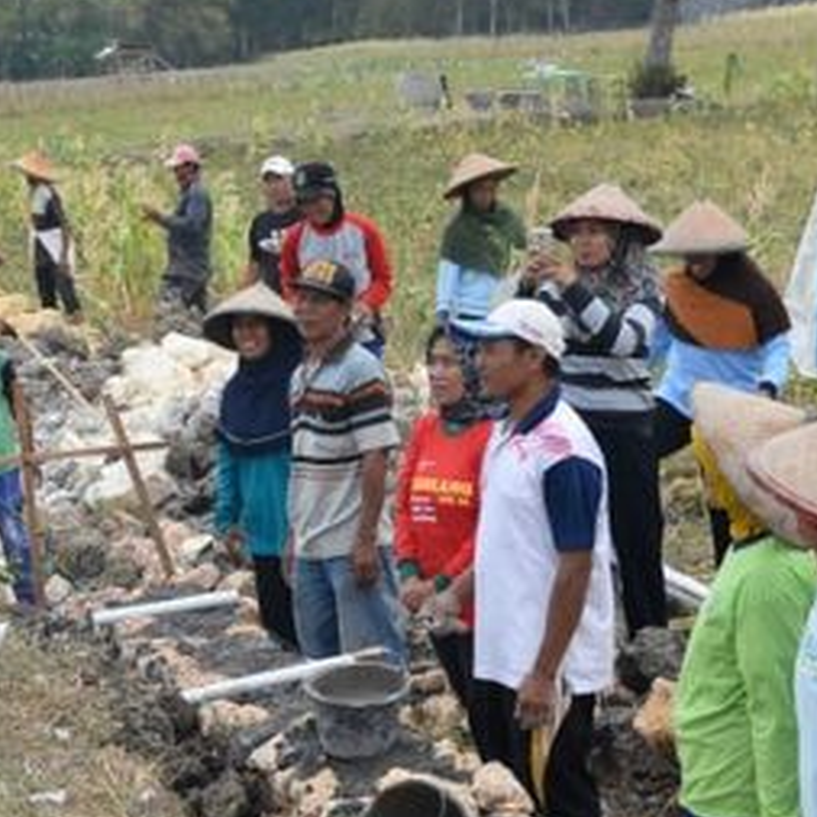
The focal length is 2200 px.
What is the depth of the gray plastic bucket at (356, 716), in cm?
652.0
